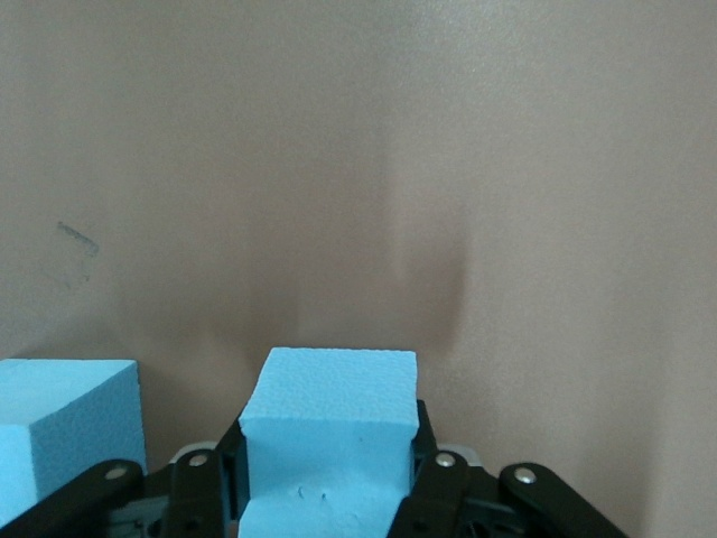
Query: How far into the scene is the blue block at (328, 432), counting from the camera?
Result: From where the picture was taken, the blue block at (328, 432) is about 12.4 cm away.
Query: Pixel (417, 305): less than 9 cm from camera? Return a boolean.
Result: False
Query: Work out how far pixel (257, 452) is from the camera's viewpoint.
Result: Relative to the camera, pixel (257, 452) sits at a depth of 12.6 cm.
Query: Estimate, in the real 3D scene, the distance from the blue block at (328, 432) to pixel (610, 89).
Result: The blue block at (328, 432) and pixel (610, 89) are 16.3 cm apart.
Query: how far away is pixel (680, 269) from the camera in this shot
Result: Seen from the camera, pixel (680, 269) lies at a depth of 17.5 cm.
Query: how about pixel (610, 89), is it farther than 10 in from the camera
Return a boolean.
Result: False
